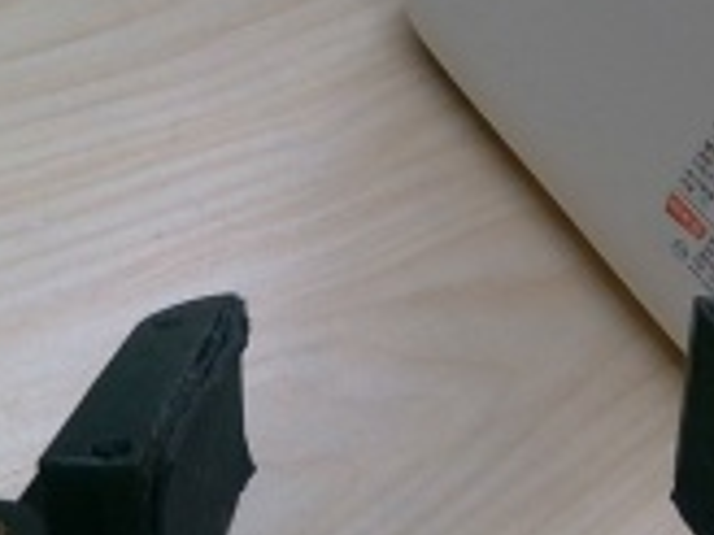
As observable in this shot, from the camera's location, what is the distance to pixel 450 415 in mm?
176

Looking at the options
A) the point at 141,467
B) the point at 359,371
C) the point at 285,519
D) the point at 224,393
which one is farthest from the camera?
the point at 359,371

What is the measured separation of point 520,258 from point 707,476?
11.1cm

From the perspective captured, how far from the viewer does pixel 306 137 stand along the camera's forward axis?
21.3 cm

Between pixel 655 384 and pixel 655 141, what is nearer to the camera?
pixel 655 141

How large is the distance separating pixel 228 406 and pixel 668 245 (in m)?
0.105

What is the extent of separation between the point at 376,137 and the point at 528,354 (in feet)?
0.207

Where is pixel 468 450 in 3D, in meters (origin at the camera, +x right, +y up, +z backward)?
(0.021, -0.034, -0.172)

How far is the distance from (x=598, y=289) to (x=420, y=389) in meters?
0.050

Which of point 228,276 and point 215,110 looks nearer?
point 228,276

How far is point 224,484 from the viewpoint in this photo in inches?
3.72

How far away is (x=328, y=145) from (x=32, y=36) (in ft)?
0.233

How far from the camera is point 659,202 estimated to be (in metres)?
0.169

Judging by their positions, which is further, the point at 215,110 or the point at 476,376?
the point at 215,110

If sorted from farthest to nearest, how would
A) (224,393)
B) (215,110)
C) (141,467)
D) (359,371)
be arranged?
1. (215,110)
2. (359,371)
3. (224,393)
4. (141,467)

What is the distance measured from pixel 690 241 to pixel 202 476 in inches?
4.38

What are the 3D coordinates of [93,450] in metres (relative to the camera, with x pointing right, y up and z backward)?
(-0.021, -0.014, -0.074)

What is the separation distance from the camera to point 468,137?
0.729 ft

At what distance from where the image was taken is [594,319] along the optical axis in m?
0.196

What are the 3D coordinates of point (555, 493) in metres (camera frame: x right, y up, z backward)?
(0.036, -0.042, -0.169)

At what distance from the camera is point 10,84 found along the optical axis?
20.7cm

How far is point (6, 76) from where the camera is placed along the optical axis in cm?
20.8

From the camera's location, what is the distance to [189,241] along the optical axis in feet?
0.622
